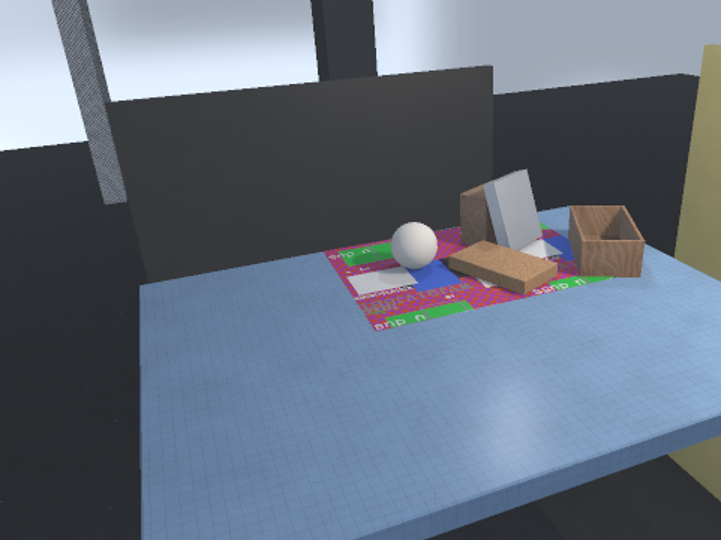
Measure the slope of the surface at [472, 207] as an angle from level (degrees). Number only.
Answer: 90
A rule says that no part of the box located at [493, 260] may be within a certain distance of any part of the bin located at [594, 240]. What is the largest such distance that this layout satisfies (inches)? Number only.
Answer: 1.2
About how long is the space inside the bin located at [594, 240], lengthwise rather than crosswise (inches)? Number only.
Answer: 5.3
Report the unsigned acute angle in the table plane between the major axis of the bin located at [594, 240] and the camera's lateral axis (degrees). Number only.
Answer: 80
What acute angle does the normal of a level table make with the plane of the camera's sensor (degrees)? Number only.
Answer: 24
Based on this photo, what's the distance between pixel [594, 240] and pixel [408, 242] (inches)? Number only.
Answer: 9.8
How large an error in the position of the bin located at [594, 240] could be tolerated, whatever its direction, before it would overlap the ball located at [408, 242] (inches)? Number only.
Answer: 7.8
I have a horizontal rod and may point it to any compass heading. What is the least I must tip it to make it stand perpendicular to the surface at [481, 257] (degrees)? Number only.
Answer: 89
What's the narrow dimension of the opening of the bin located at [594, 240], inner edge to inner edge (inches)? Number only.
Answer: 2.8
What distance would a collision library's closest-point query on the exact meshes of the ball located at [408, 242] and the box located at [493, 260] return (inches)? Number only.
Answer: 0.7
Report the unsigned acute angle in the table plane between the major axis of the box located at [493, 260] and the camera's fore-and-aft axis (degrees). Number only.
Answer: 39
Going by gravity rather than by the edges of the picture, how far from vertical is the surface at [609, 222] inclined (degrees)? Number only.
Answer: 0
